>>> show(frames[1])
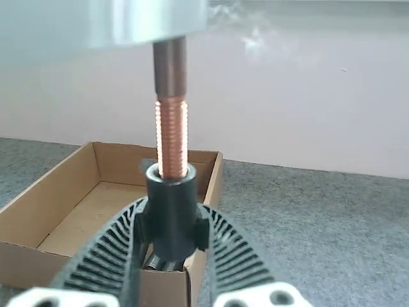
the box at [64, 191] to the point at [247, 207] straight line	235 mm
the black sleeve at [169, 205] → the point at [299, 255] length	252 mm
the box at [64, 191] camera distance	364 mm
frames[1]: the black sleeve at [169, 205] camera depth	103 mm
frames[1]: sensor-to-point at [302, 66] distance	398 mm
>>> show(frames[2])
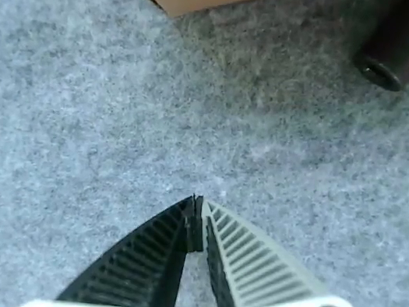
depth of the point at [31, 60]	129 mm
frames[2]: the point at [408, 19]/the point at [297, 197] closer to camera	the point at [408, 19]
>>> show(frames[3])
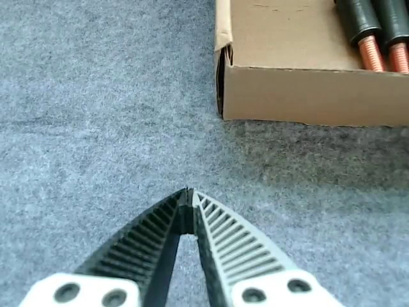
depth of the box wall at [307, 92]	133 mm
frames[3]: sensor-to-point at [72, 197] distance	160 mm
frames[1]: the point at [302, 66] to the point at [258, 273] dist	369 mm
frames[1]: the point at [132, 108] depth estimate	496 mm
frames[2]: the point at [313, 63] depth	117 mm
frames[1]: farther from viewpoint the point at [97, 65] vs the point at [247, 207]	the point at [97, 65]
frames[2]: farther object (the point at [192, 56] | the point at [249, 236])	the point at [192, 56]
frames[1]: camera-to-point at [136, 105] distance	492 mm
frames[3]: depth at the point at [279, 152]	163 mm
